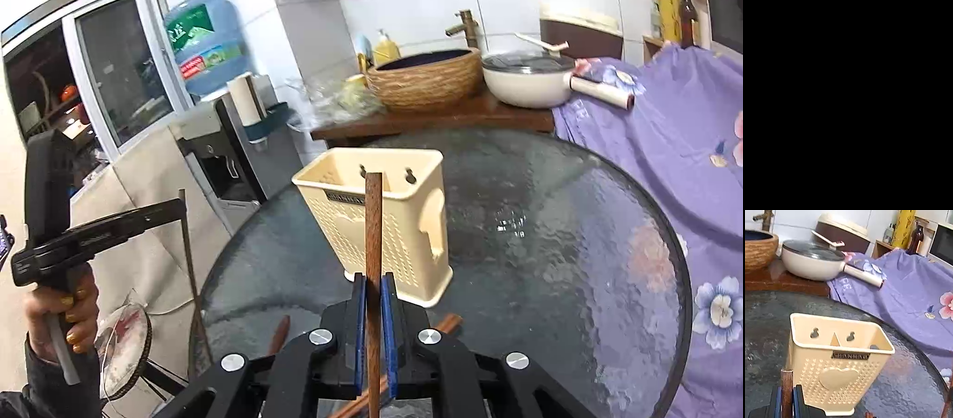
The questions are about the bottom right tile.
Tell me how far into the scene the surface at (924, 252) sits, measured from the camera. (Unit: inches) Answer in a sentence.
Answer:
The surface at (924, 252) lies at roughly 45.2in from the camera.
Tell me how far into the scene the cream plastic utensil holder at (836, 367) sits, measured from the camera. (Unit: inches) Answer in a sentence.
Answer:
The cream plastic utensil holder at (836, 367) lies at roughly 10.6in from the camera.
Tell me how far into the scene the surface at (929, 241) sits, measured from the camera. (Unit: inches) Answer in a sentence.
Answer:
The surface at (929, 241) lies at roughly 44.1in from the camera.
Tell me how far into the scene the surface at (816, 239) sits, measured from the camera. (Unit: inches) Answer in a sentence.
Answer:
The surface at (816, 239) lies at roughly 42.0in from the camera.
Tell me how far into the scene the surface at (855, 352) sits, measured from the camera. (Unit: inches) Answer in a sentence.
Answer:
The surface at (855, 352) lies at roughly 10.4in from the camera.
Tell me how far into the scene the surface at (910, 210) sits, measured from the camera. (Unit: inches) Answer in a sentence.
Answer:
The surface at (910, 210) lies at roughly 46.0in from the camera.
